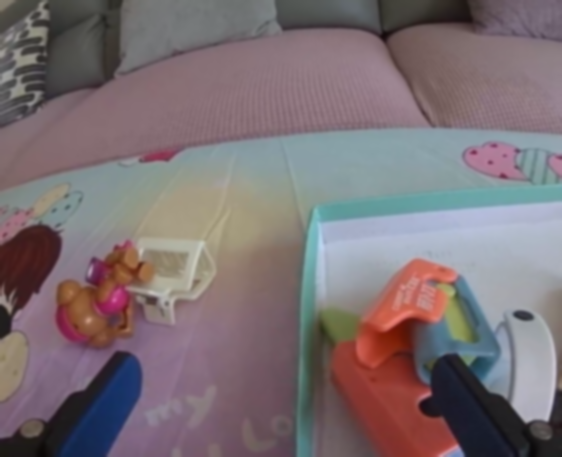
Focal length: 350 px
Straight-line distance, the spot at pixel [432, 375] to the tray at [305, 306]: 7.2 cm.
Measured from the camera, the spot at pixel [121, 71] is 71.4 cm away.
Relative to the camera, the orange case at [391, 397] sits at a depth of 11.3 cm.
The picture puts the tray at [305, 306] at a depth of 15.9 cm.
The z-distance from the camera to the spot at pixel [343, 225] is 21.0 cm.
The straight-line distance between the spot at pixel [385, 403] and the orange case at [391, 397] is 0.4 cm.
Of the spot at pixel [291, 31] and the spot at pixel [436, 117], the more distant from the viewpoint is the spot at pixel [291, 31].
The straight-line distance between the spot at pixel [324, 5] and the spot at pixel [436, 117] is 52.2 cm.
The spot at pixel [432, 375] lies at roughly 9.9 cm from the camera.
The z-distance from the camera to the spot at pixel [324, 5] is 71.5 cm.
